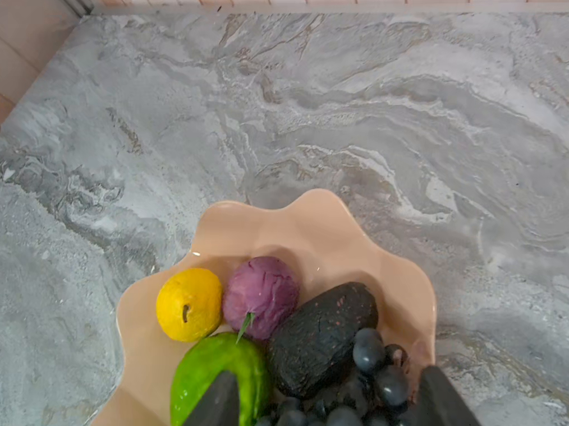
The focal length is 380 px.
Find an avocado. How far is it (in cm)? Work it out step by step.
Pixel: (310, 350)
Edge pixels: (276, 386), (370, 292)
Size in pixels = √((370 − 276)² + (386 − 292)²) = 133 px
Actual size ≈ 8.7 cm
Depth = focal length × actual size ÷ size in pixels = 380 × 8.7 ÷ 133 = 24.9 cm
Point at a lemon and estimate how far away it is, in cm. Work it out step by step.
Pixel: (189, 296)
Edge pixels: (156, 304), (221, 304)
Size in pixels = 221 − 156 = 65 px
Actual size ≈ 4.5 cm
Depth = focal length × actual size ÷ size in pixels = 380 × 4.5 ÷ 65 = 26.3 cm
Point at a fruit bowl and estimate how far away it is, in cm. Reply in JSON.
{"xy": [310, 233], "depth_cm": 30.7}
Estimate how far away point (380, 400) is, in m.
0.202
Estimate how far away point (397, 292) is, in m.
0.258
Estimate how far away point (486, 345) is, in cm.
27.2
